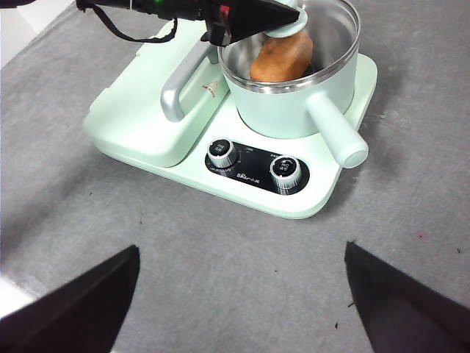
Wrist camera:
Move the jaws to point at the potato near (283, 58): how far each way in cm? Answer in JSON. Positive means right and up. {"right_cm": 4.7, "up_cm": 6.0}
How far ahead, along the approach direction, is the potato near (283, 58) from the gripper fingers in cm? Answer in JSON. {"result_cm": 29.0}
